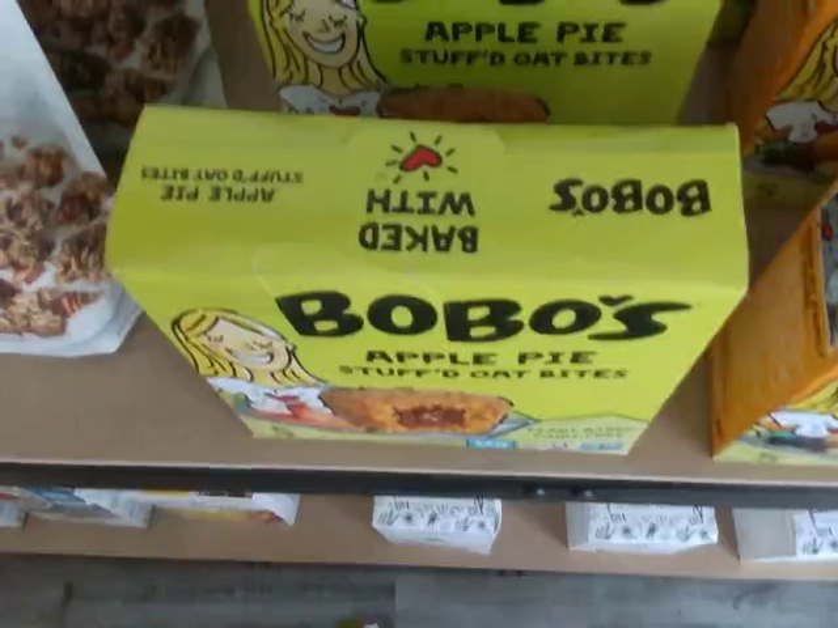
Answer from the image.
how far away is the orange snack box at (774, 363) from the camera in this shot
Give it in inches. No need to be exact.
10 inches

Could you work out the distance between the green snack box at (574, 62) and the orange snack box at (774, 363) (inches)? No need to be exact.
5 inches

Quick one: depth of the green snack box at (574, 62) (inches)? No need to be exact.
11 inches

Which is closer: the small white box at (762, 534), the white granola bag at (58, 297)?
the white granola bag

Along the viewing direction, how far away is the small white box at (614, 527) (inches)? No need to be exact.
30 inches

